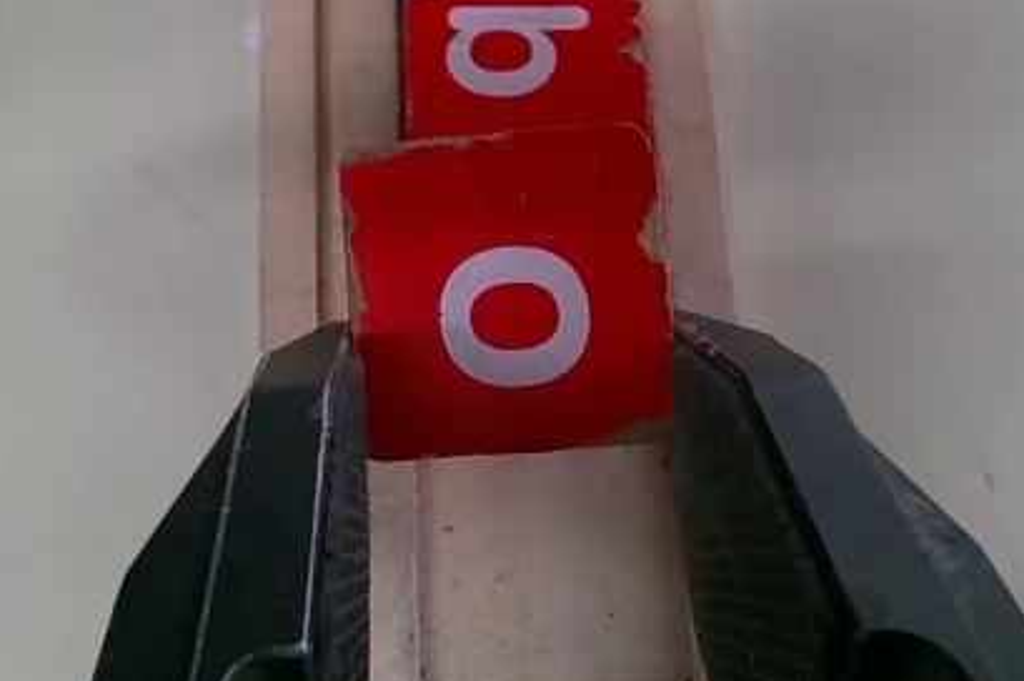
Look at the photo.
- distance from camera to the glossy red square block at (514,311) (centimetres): 9.4
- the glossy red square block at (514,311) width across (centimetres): 3.0
